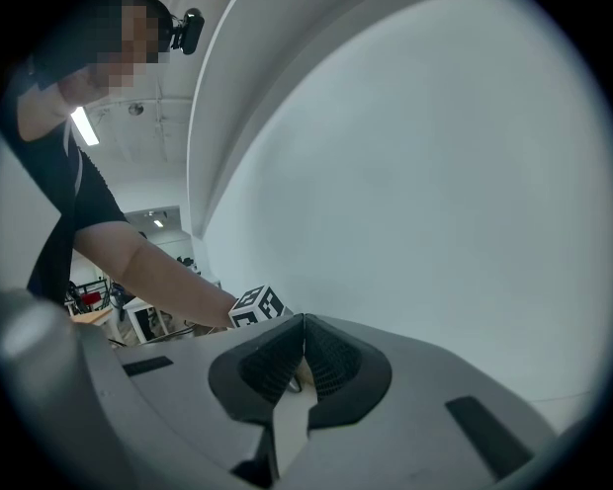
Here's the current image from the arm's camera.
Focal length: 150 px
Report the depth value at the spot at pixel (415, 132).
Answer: 11.9 cm
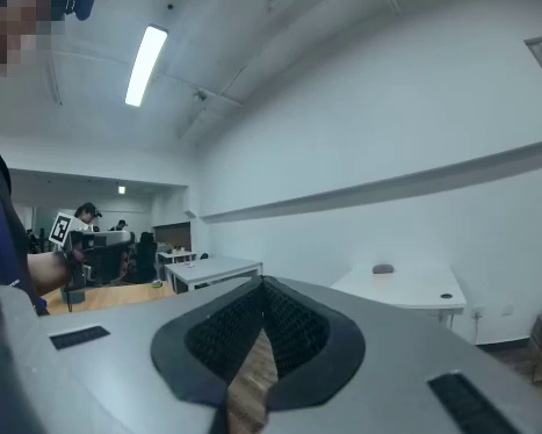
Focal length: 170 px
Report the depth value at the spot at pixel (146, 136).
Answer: 289.0 cm
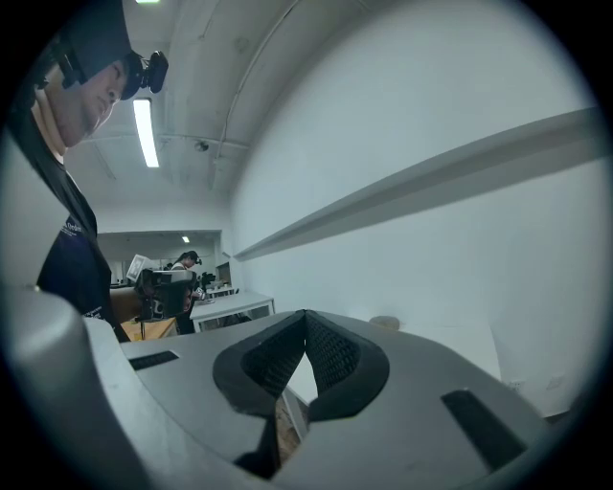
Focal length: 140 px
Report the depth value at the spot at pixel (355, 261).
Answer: 94.2 cm
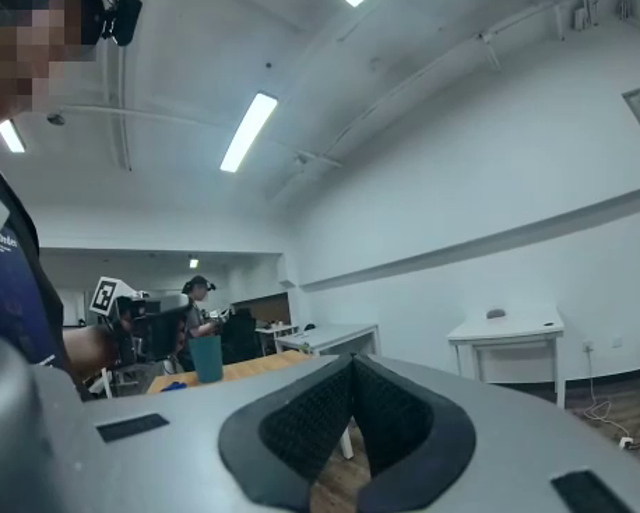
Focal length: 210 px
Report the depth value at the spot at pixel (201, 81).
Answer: 181.9 cm
